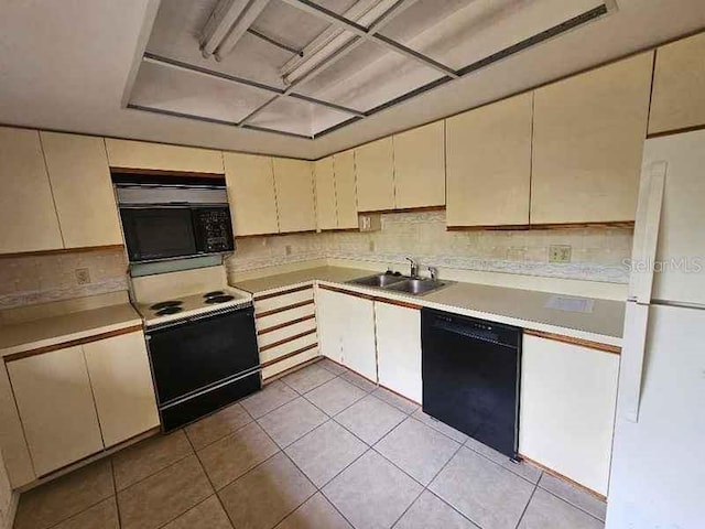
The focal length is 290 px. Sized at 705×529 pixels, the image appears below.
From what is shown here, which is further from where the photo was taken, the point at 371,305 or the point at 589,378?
the point at 371,305

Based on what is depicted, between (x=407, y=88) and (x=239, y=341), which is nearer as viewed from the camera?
(x=407, y=88)

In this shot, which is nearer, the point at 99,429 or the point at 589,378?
the point at 589,378

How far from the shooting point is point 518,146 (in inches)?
65.1

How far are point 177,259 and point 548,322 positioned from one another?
2.58m

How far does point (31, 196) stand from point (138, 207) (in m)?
0.52

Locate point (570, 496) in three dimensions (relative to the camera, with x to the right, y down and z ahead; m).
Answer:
(1.11, 1.18, 1.48)

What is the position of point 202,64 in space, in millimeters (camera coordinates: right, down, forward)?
(-749, -996, 1455)

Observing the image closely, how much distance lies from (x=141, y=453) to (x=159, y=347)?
0.69 metres

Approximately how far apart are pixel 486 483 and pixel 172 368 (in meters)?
2.10

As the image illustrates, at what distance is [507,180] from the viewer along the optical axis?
5.66ft

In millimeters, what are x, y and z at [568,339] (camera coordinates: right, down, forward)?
(1026, 358, 1384)

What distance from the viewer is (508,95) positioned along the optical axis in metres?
1.67

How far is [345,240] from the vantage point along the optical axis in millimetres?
3369

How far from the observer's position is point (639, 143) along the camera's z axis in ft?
4.29

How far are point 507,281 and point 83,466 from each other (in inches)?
120

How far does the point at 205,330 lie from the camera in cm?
217

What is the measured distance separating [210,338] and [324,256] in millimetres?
1744

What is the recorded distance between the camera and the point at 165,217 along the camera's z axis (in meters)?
2.19

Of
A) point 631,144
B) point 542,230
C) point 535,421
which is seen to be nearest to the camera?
point 631,144

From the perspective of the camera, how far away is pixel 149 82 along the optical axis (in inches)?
62.9

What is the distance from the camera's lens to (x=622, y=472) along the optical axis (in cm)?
117

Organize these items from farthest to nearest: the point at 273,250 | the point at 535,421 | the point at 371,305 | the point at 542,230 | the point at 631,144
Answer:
1. the point at 273,250
2. the point at 371,305
3. the point at 542,230
4. the point at 535,421
5. the point at 631,144
